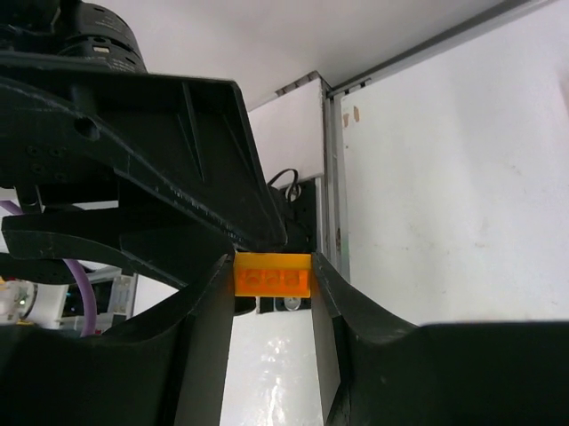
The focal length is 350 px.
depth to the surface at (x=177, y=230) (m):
0.177
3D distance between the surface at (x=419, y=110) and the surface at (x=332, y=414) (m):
0.479
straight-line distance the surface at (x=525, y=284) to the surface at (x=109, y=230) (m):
0.377
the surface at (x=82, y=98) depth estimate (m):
0.125
